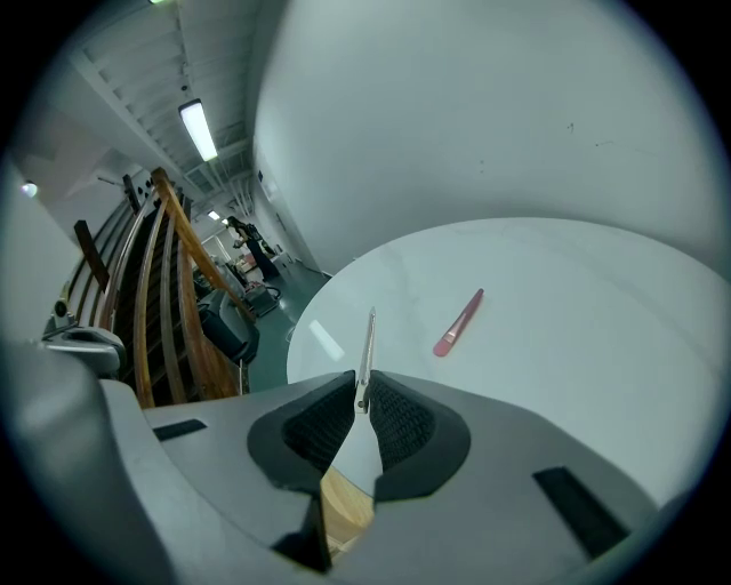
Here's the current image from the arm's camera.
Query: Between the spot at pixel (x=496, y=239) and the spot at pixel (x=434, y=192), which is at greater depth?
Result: spot at pixel (x=434, y=192)
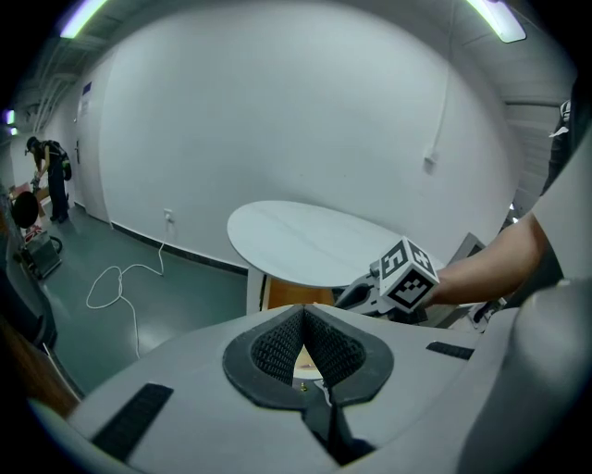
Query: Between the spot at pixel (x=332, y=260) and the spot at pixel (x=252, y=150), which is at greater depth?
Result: spot at pixel (x=252, y=150)
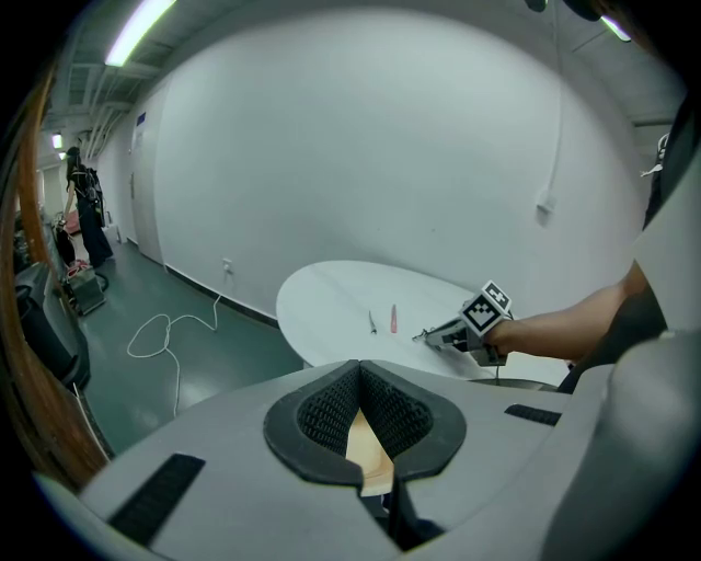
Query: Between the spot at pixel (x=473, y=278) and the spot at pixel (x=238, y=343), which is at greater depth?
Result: spot at pixel (x=238, y=343)
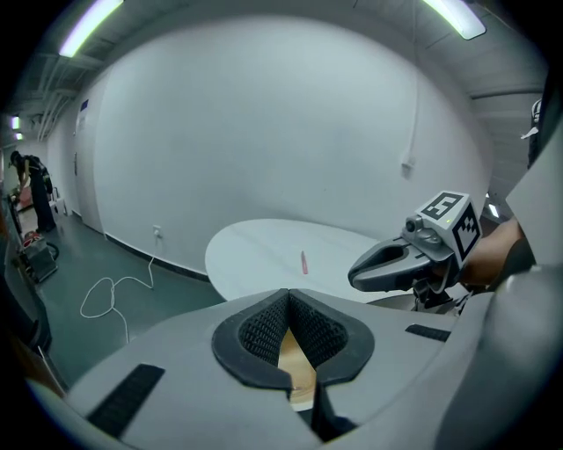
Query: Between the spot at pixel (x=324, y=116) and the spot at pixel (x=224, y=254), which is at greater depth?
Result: spot at pixel (x=324, y=116)
